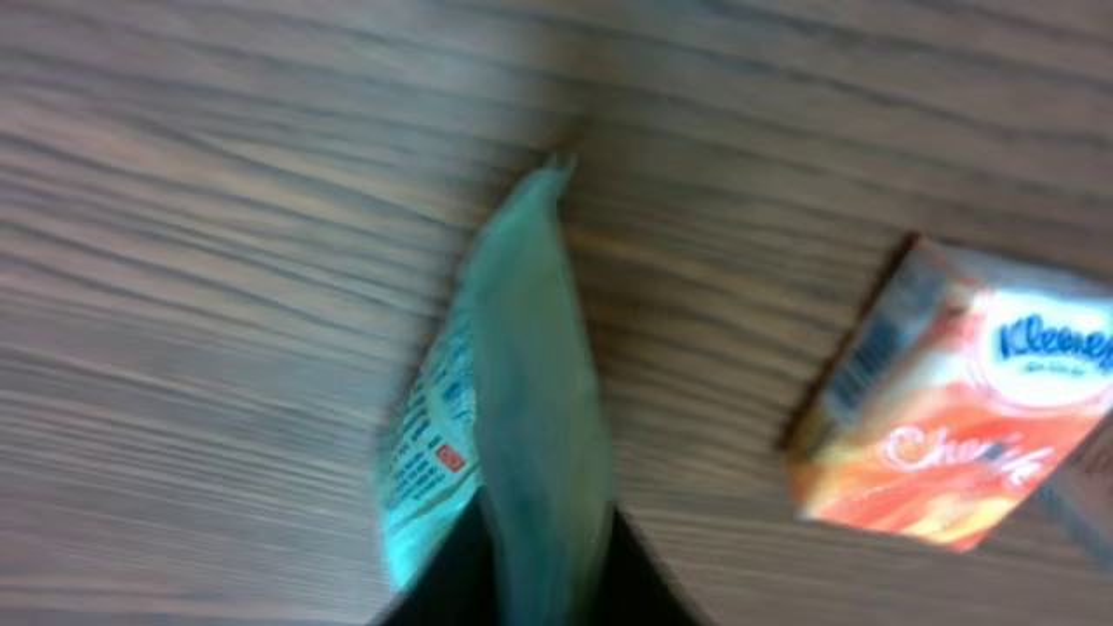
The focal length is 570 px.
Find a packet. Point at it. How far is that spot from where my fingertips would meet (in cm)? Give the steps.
Where the fingertips would meet: pixel (550, 518), depth ≈ 9.5 cm
Packet: pixel (964, 399), depth ≈ 12.8 cm
Forward = object depth - fingertip depth = 12.8 - 9.5 = 3.3 cm
Right of the fingertips ≈ 9.5 cm
Down from the fingertips ≈ -1.5 cm
Straight-line distance = sqrt(forward^2 + right^2 + down^2) = sqrt(3.3^2 + 9.5^2 + (-1.5)^2) = 10.2 cm
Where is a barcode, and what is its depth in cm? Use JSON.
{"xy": [879, 346], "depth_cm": 13.8}
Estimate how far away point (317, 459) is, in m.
0.17
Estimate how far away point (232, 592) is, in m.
0.20
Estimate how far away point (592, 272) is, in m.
0.14
